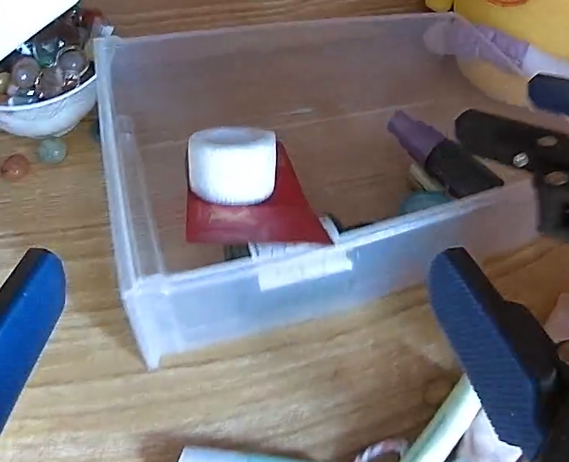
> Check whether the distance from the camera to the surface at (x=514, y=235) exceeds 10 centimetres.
yes
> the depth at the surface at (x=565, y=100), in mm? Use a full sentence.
Seen from the camera, the surface at (x=565, y=100) lies at a depth of 200 millimetres.
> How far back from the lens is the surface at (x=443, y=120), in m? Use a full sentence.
The estimated depth of the surface at (x=443, y=120) from the camera is 0.346 metres.
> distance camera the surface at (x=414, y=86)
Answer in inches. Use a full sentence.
The distance between the lens and the surface at (x=414, y=86) is 14.0 inches.
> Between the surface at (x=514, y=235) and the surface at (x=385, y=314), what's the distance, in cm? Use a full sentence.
The straight-line distance between the surface at (x=514, y=235) and the surface at (x=385, y=314) is 9.5 centimetres.
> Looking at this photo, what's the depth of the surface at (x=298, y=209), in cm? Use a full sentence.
The camera sees the surface at (x=298, y=209) at a depth of 20.8 centimetres.
